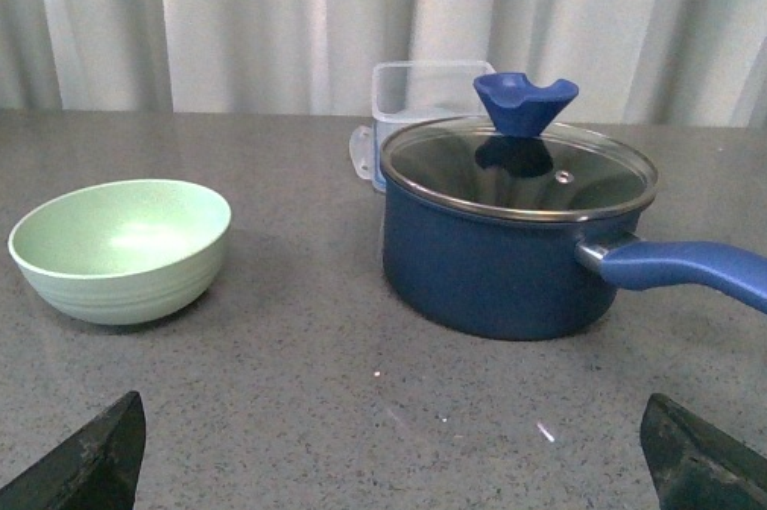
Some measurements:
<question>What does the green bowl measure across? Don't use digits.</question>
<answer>thirteen centimetres</answer>
